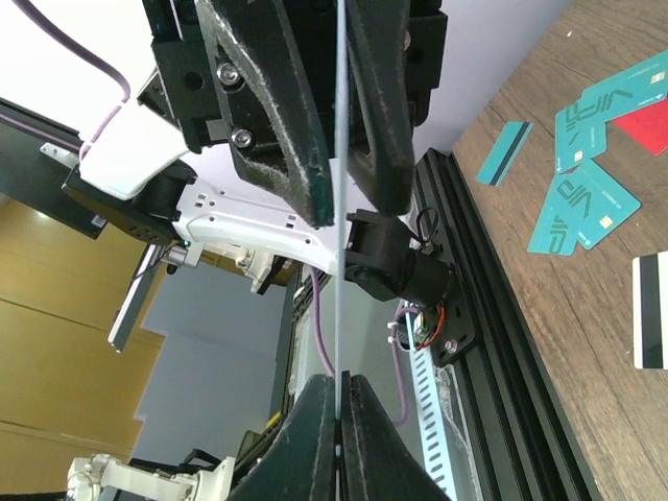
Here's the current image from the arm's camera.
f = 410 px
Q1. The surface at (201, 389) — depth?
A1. 126.5 in

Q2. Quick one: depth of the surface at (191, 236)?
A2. 18.1 in

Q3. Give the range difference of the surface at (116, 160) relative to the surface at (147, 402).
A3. -106.2 in

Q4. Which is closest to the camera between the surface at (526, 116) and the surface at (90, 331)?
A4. The surface at (526, 116)

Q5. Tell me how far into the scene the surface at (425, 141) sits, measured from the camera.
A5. 28.3 in

